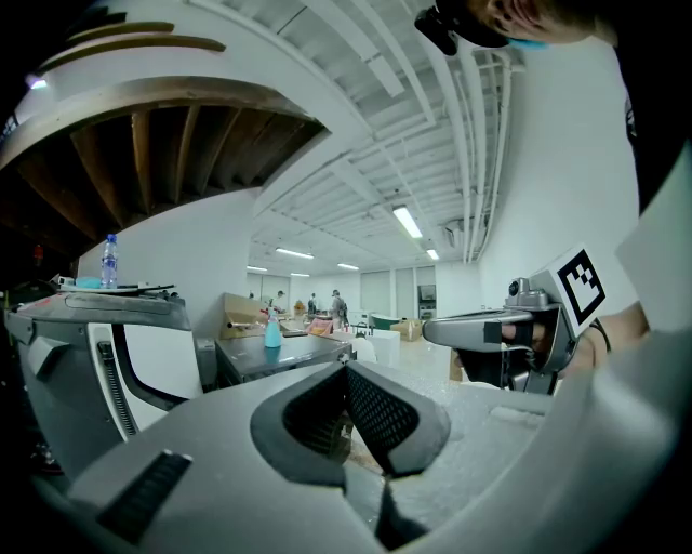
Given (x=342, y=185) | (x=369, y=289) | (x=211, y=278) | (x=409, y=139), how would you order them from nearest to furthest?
(x=409, y=139)
(x=211, y=278)
(x=342, y=185)
(x=369, y=289)

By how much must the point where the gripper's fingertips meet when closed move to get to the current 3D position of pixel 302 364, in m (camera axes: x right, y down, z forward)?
(-0.183, 0.296, 0.492)

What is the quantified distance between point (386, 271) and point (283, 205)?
14.199 ft

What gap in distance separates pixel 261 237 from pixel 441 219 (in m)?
4.22

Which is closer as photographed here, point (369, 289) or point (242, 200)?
point (242, 200)

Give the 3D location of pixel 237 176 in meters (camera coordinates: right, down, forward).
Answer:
(-1.246, -1.159, 1.500)

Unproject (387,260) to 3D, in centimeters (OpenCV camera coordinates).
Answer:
(141.0, -58.4, 538.2)

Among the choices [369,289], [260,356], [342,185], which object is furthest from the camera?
[369,289]

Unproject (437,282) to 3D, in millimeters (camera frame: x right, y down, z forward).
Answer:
(3070, 183, 5056)

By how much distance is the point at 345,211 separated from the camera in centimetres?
281.2

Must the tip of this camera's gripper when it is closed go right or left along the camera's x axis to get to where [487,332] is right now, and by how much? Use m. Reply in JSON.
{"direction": "right", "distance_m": 0.107}

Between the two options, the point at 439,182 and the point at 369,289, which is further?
the point at 369,289

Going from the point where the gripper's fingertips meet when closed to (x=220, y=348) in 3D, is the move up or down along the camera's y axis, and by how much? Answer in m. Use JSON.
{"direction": "down", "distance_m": 0.300}

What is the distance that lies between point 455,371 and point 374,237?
10.666ft

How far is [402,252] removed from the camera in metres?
4.87

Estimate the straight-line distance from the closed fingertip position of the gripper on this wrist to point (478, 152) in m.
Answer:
1.78

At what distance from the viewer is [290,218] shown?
2976 millimetres

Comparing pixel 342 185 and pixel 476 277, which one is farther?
pixel 476 277

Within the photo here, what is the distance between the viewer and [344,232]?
12.171ft

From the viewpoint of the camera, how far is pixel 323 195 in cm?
235.5

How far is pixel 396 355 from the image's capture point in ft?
10.98

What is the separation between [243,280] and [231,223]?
71.4 cm

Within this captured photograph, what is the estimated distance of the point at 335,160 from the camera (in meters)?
1.37

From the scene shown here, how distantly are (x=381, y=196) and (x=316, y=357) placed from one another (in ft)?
7.75

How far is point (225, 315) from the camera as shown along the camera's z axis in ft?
4.43

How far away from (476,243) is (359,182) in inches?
136.36

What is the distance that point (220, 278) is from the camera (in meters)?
1.56
